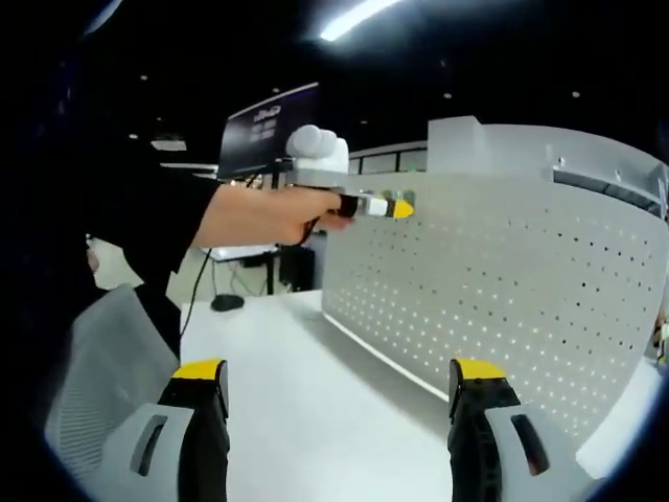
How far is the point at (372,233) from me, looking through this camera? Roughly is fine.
44 centimeters
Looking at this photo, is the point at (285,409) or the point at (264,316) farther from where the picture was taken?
The point at (264,316)
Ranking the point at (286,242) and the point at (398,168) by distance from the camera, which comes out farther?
The point at (398,168)
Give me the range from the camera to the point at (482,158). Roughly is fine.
211 centimeters
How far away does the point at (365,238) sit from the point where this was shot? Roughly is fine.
46 centimeters
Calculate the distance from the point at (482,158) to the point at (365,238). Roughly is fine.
267 centimeters
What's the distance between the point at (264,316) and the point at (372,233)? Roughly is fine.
35 centimeters
